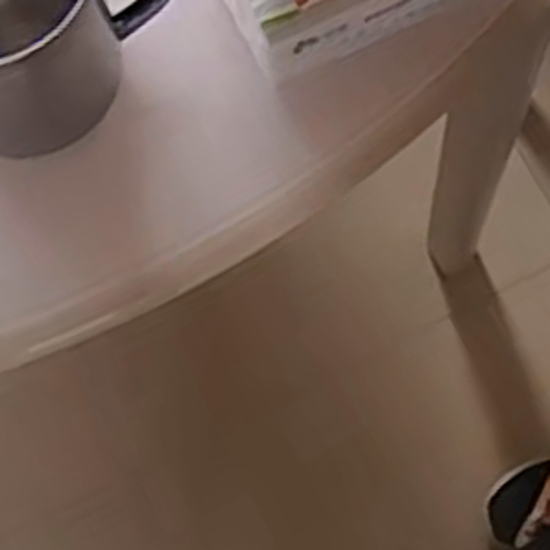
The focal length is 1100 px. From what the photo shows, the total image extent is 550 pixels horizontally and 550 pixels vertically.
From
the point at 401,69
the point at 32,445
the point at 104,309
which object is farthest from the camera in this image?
the point at 32,445

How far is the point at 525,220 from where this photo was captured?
1.36m

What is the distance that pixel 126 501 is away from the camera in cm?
135.3

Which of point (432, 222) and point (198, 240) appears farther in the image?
point (432, 222)

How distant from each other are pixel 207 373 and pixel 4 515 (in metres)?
0.28

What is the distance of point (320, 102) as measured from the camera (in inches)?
26.47

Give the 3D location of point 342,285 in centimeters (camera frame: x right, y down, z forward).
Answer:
(8.3, 1.2, 134.8)

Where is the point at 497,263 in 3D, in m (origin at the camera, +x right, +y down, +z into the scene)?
(0.279, -0.015, 1.366)

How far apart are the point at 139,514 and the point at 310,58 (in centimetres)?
92.8

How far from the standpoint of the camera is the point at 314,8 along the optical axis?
516mm

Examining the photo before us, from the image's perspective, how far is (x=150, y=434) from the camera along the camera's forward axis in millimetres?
1349

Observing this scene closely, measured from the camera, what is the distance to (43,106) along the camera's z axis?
540 mm

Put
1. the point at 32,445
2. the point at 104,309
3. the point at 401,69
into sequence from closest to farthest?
the point at 104,309 < the point at 401,69 < the point at 32,445

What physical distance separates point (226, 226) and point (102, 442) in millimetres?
833

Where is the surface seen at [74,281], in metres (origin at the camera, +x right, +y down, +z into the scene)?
(-0.118, 0.004, 0.659)

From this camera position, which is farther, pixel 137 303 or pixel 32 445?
pixel 32 445

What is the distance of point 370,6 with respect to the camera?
1.732 ft

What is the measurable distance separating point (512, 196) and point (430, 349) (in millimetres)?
220

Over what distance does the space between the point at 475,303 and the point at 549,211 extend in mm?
148

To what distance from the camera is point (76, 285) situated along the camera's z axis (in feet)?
2.17

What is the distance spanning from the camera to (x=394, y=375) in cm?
139.4

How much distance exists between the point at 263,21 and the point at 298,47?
0.077ft
